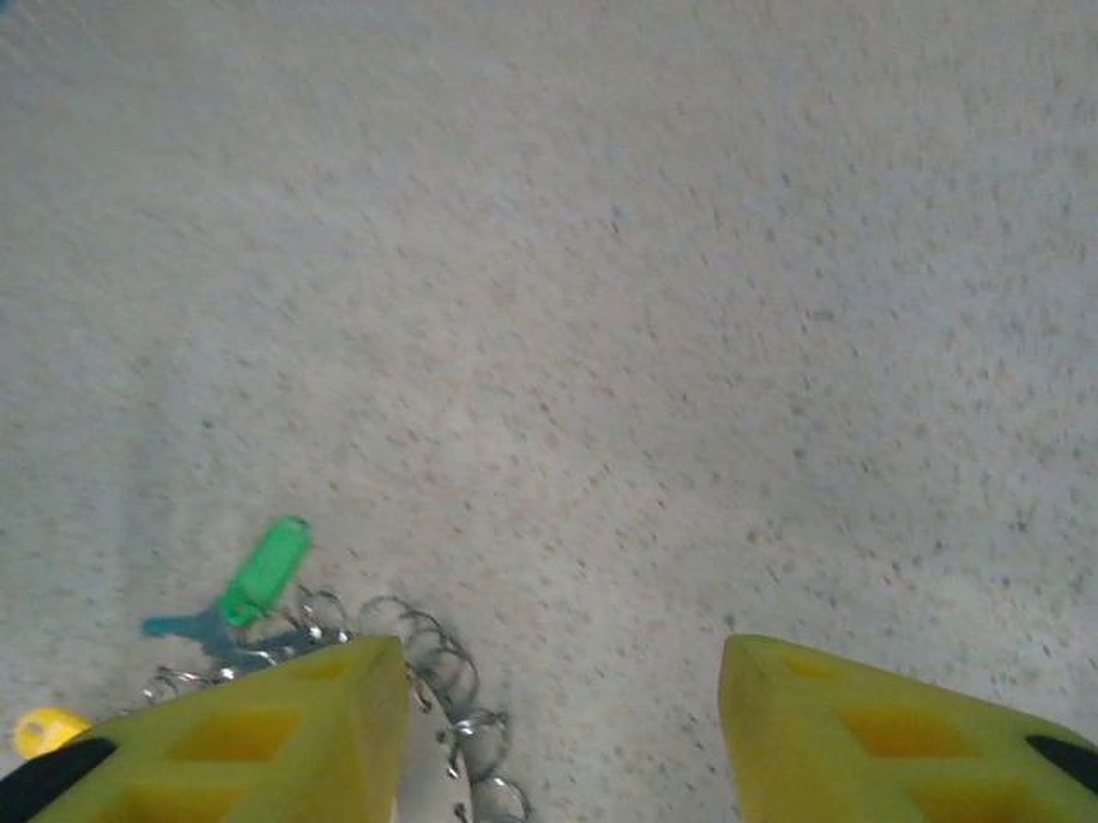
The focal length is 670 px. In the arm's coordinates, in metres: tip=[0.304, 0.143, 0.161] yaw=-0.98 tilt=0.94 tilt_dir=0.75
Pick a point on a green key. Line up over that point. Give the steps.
Green key: pixel (258, 583)
Where the gripper would land: (654, 717)
Error right in the image ~ -0.159 m
Error up in the image ~ 0.052 m
Image right, in the arm's axes = (cos(yaw), sin(yaw)) = (cos(-0.98), sin(-0.98)) = (0.557, -0.830)
Image up, in the arm's axes = (-sin(yaw), cos(yaw)) = (0.830, 0.557)
Move = error right * image right + error up * image up = -0.159 * (0.557, -0.830) + 0.052 * (0.830, 0.557) = (-0.045, 0.161) m
Goal = tip + move = (0.304, 0.143) + (-0.045, 0.161) = (0.259, 0.304) m
Distance to move = sqrt((-0.045)**2 + 0.161**2) = 0.167 m
Lined up already (within 0.02 m)? 0.167 >= 0.02, so no
